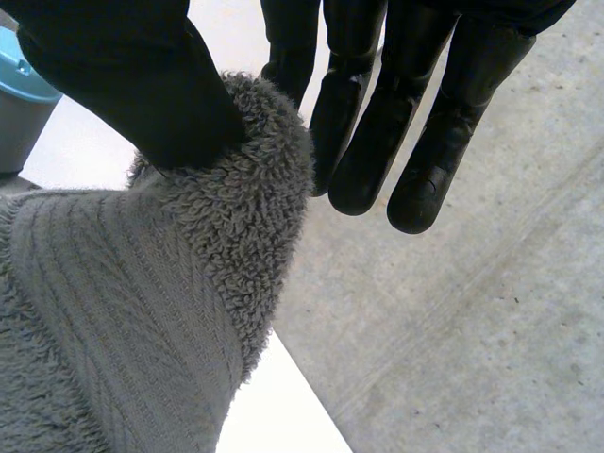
1. Give me the depth of the spot at 489,230. I need it in cm. Leave out the unit.
71.2
2. Need depth of the spot at 324,250 from the camera. I need it in cm. Leave out the unit.
90.6
3. Let me know the depth of the spot at 492,371. I need it in cm. Leave out the unit.
64.4
4. How far do you reckon the spot at 324,250 is from the spot at 414,320 in cm? Leave out the unit.
26.9
